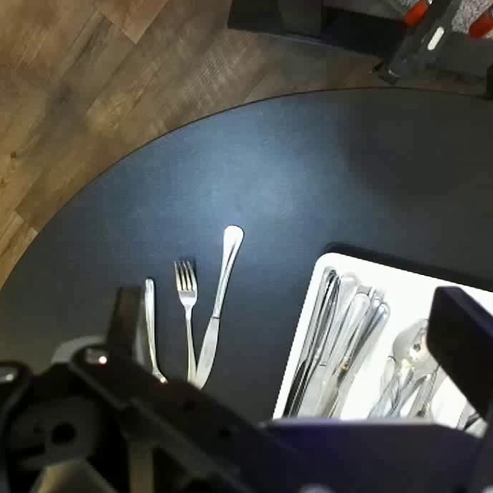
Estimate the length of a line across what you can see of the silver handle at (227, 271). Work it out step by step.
Real span: about 11.5 cm
Edge pixels: (220, 316), (235, 225)
Span in the image = sqrt((235 - 220)^2 + (316 - 225)^2) = 92 px
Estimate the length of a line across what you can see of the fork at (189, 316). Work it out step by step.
Real span: about 14.5 cm
Edge pixels: (183, 260), (196, 370)
Span in the image = sqrt((196 - 183)^2 + (370 - 260)^2) = 111 px
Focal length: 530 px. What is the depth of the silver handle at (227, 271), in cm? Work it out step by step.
Depth = focal length * real span / span in the image = 530 * 11.5 / 92 = 66.2 cm
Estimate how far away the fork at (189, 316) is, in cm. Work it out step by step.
Depth = focal length * real span / span in the image = 530 * 14.5 / 111 = 69.2 cm
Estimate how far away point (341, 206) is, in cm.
59.7
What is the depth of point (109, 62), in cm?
154.8
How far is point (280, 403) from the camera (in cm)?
65.8
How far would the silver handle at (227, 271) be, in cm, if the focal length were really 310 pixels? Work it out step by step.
Depth = focal length * real span / span in the image = 310 * 11.5 / 92 = 38.8 cm
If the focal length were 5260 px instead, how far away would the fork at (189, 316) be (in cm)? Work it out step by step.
Depth = focal length * real span / span in the image = 5260 * 14.5 / 111 = 687.1 cm
